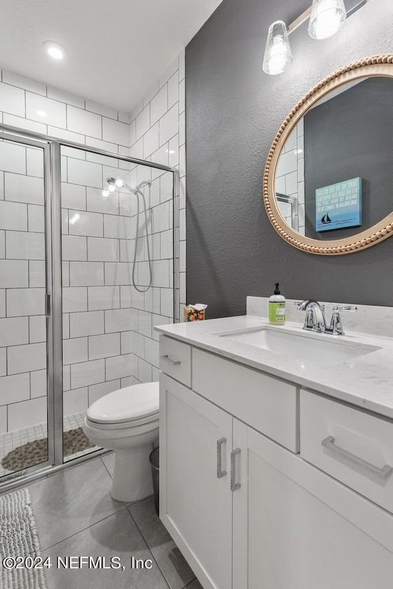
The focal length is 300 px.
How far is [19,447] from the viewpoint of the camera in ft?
5.68

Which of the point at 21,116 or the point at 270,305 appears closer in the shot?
the point at 270,305

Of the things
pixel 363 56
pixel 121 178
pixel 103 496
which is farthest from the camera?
pixel 121 178

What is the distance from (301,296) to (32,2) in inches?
83.4

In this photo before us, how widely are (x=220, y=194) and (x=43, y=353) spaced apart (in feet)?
4.54

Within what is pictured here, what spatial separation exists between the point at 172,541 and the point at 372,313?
4.05ft

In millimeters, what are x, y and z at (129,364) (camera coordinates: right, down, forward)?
(-461, 482, 2025)

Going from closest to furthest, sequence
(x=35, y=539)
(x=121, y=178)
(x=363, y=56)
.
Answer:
1. (x=363, y=56)
2. (x=35, y=539)
3. (x=121, y=178)

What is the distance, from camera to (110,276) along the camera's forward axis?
74.9 inches

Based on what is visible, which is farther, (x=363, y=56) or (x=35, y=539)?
(x=35, y=539)

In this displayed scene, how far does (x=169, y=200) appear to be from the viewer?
81.4 inches

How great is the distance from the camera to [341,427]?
544mm

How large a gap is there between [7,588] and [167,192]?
2.09 metres

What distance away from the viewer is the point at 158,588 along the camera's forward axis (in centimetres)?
106

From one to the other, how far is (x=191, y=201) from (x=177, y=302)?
0.69 metres

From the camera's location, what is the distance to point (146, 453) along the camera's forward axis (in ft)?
4.93

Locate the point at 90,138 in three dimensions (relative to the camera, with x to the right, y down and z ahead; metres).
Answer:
(-0.89, -1.31, 2.47)

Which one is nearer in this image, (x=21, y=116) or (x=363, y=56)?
(x=363, y=56)

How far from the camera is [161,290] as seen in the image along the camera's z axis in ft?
6.82

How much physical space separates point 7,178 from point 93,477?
1751 mm

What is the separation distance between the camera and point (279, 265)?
1344 millimetres

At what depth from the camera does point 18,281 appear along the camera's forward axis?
1.70 m

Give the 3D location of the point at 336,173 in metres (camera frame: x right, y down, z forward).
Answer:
(0.53, -0.46, 1.11)
